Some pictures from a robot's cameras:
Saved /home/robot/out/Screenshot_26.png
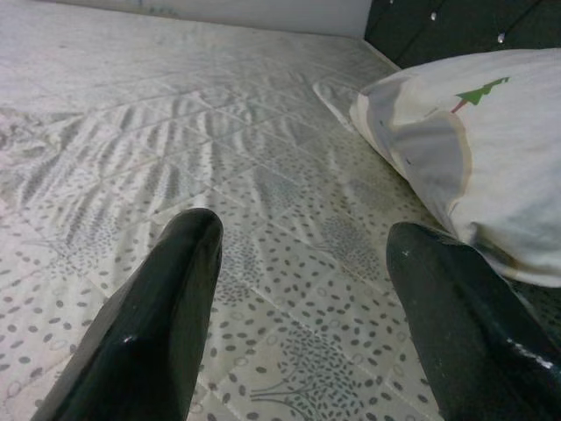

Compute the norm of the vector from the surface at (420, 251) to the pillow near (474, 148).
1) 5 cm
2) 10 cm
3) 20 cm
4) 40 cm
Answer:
4
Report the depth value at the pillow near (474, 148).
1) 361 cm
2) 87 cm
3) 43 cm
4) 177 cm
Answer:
3
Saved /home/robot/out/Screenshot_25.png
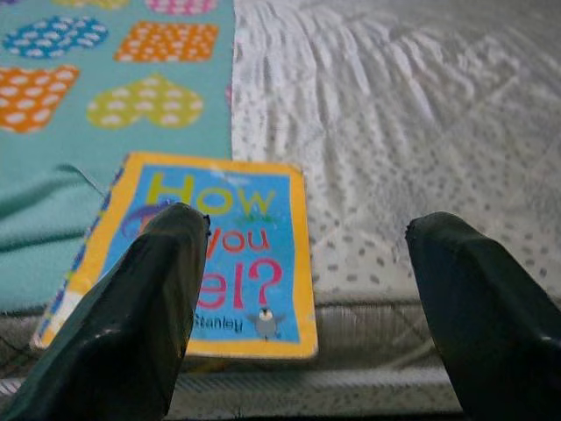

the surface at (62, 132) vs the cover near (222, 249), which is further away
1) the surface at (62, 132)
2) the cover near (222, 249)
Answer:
1
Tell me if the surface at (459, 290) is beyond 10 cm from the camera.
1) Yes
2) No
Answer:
2
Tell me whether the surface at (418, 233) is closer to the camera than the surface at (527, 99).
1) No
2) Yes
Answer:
2
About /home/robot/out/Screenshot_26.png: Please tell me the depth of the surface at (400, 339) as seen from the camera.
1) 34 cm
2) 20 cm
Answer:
1
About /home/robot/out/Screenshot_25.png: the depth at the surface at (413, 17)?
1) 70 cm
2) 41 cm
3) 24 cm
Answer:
1
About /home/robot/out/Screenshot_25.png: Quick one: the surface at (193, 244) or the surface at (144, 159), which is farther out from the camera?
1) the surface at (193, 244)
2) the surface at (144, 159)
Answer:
2
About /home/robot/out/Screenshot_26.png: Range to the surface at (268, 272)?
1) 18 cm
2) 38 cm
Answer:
2
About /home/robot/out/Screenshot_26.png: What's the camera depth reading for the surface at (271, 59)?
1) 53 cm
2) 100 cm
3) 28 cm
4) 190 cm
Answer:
2
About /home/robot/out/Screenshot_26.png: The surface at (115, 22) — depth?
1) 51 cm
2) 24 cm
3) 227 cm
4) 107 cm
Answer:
4
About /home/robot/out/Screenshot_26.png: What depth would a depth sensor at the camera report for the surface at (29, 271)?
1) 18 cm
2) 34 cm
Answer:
2
